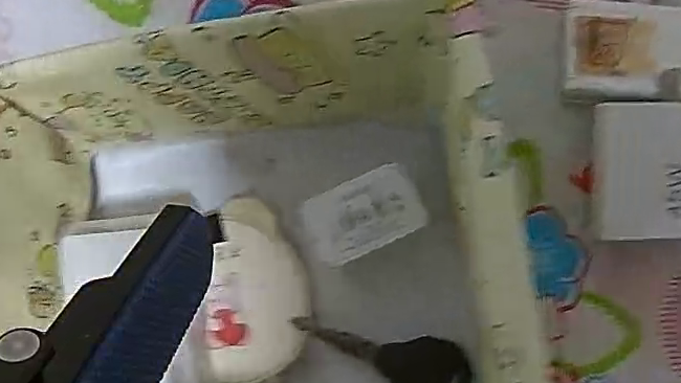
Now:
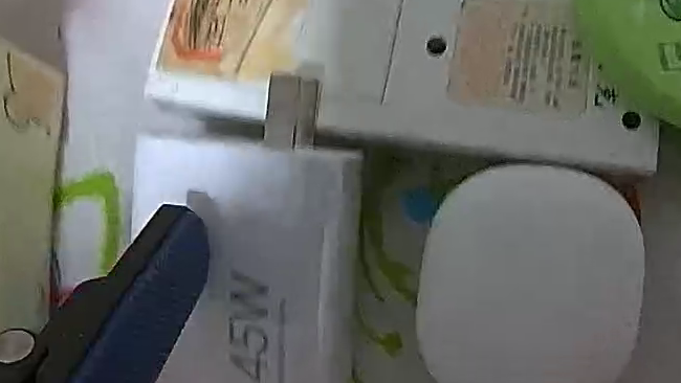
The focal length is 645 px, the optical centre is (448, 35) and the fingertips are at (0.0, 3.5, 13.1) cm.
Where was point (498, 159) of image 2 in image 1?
out of view
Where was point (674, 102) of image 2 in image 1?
out of view
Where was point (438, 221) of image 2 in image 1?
out of view
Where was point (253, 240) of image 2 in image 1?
[676, 146]
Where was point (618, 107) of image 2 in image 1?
out of view
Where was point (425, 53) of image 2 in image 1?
out of view
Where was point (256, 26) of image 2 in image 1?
[630, 47]
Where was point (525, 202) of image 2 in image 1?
out of view
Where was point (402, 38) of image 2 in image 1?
out of view
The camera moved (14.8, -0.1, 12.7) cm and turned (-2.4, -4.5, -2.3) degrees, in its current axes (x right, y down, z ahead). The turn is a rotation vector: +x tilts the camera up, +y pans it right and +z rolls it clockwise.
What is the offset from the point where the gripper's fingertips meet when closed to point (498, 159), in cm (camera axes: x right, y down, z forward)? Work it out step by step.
In image 1: out of view, so can't triangulate
Estimated depth ≈ 13.5 cm
Right of the camera = (x − centre x) × depth ÷ focal length = (498 − 448) × 13.5 ÷ 645 = 1.0 cm
Down from the camera = (y − centre y) × depth ÷ focal length = (159 − 35) × 13.5 ÷ 645 = 2.6 cm
Offset = (right, down, depth) − fingertips = (1.0, 2.6, 13.5) − (0.0, 3.5, 13.1) = (1.0, -0.9, 0.4) cm
Would closing now pinch that exact spot? maybe
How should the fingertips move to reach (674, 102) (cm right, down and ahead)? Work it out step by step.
In image 1: out of view, so can't triangulate
Estimated depth ≈ 12.6 cm
Right of the camera ≈ 4.6 cm
Down from the camera ≈ 1.4 cm
Offset = (right, down, depth) − fingertips = (4.6, 1.4, 12.6) − (0.0, 3.5, 13.1) = (4.6, -2.1, -0.5) cm
Would closing now pinch that exact spot? no
